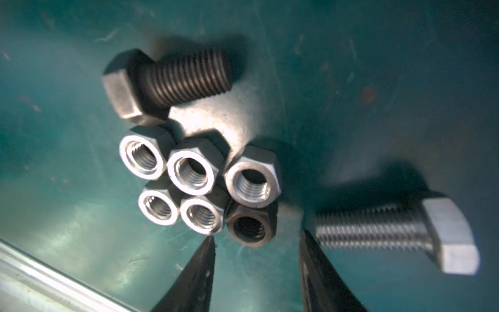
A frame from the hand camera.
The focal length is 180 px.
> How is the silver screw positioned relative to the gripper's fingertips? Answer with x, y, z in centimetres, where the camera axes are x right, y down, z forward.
[6.0, -2.6, -3.0]
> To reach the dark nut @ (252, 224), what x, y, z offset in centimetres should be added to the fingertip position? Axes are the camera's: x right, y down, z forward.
[-0.3, -1.6, -0.5]
